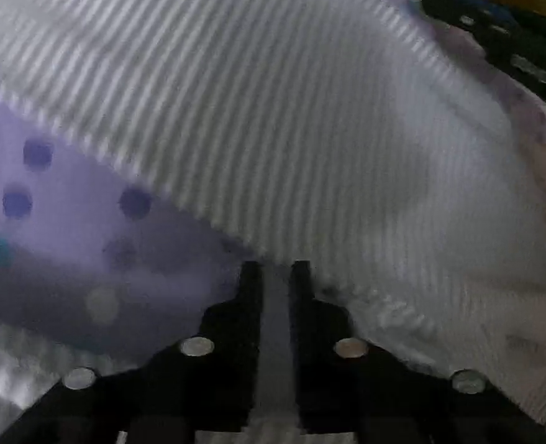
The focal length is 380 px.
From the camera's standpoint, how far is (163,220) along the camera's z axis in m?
0.126

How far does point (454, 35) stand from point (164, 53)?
20.0 centimetres

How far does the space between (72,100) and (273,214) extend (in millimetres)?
85

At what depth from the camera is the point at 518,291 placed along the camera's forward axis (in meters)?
0.197

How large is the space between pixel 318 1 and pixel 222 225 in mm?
133

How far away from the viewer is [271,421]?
0.395ft

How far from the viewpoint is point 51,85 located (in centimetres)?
11.3

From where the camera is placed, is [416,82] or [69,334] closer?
[69,334]

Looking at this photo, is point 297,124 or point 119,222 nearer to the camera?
point 119,222

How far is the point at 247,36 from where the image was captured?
0.156 metres

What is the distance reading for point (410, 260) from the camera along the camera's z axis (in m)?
0.166

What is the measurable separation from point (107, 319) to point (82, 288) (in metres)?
0.013

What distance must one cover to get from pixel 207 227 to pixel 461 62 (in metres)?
0.202

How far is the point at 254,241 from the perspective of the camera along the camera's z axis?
137mm

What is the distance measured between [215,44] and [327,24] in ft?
0.219

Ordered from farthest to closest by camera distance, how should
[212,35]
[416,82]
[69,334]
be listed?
[416,82] > [212,35] > [69,334]

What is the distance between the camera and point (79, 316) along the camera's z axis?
10.9 cm

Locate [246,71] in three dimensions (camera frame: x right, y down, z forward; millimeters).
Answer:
(-11, -63, 152)

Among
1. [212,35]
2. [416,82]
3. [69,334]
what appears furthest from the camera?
[416,82]

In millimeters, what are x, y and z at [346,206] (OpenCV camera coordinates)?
(31, -6, 159)

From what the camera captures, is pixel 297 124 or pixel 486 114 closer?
pixel 297 124

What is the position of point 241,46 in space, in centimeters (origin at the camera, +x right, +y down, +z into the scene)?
(-1.4, -7.6, 15.3)

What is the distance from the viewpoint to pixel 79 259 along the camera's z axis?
0.113m
